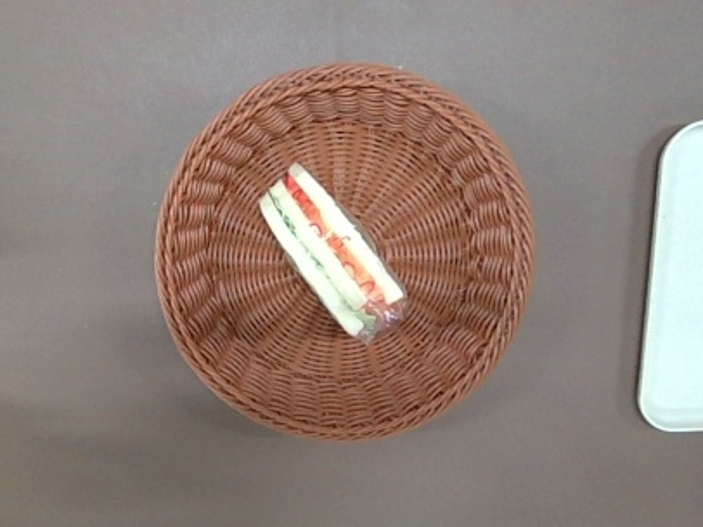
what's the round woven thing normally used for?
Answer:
It's a basket, normally used for holding or serving things like bread, fruit or snacks.
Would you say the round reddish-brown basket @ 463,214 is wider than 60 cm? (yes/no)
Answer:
No
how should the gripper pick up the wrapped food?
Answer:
Grip it gently across its narrow width and lift slowly so it doesn't get squashed or the clear wrap torn.
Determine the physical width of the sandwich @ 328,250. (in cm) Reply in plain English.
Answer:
Side to side, the width of the sandwich @ 328,250 is about 5.3 cm.
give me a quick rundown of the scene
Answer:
A round reddish-brown woven basket sits on a plain grey-brown surface, with a sandwich in clear wrap lying at an angle inside it. Part of a pale tray-like object with rounded corners shows at the right edge.
